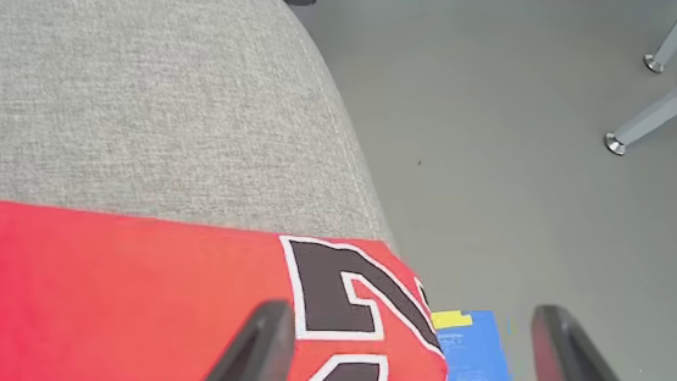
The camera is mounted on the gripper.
Please verify whether the lens is less than 7 cm from pixel (x=55, y=376). Nope.
Please verify whether the lens is less than 200 cm from pixel (x=670, y=183). Yep.
Please verify whether the lens is less than 7 cm from pixel (x=205, y=266). Nope.
Please verify whether the lens is less than 150 cm from pixel (x=632, y=160). Yep.
Please verify whether the lens is less than 50 cm from pixel (x=577, y=45). Nope.
Please verify whether the lens is less than 200 cm from pixel (x=465, y=92). Yep.
What is the depth value of pixel (x=406, y=142) (cm)? No need to be exact. Digits only. 89
What distance is there between pixel (x=406, y=142) and pixel (x=205, y=266) (cm)? No need to be exact. Digits only. 72
